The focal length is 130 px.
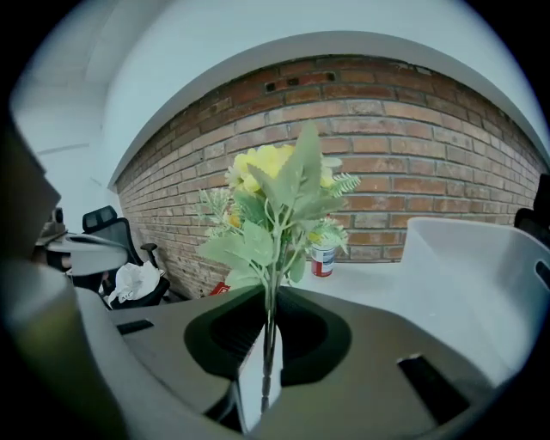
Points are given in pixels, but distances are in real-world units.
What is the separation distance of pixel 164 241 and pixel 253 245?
1.087m

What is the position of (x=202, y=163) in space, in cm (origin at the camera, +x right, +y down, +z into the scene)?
(-30.8, -22.9, 48.0)

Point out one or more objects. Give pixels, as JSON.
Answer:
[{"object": "blooms", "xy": [268, 159]}, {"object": "stems", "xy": [269, 339]}]

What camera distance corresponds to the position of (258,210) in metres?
0.104

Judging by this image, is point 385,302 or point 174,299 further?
point 174,299

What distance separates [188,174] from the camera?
1.715ft

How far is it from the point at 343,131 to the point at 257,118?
0.889ft

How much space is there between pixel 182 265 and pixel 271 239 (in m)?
1.030

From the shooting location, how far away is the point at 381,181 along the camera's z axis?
1.019ft

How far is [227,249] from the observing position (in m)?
0.102

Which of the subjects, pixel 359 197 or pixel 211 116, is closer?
pixel 359 197

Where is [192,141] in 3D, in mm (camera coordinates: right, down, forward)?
(-361, -336, 461)

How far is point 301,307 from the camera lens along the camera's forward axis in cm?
6.9

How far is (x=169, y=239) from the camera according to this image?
2.467 ft

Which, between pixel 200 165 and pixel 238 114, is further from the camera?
pixel 200 165

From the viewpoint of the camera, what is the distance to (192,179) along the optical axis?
525 millimetres

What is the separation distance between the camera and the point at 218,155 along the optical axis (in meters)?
0.446

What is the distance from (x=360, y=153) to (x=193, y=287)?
1275mm
